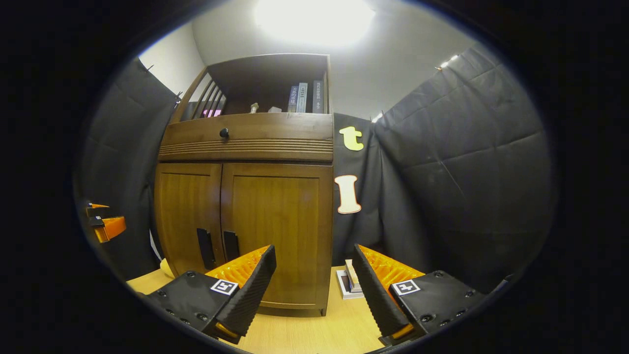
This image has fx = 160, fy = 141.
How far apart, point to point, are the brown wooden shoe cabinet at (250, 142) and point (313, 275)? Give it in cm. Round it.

42 cm

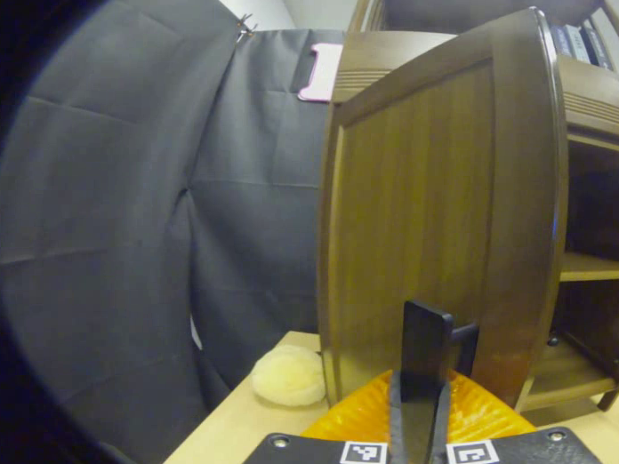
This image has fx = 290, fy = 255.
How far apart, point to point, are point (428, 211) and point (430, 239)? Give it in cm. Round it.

2 cm

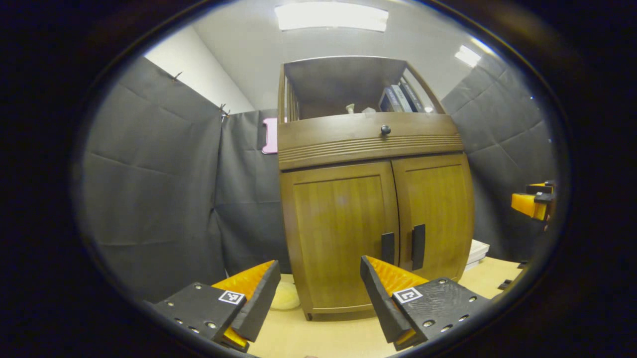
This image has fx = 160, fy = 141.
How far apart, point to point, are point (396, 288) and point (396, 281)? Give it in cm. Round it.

1 cm

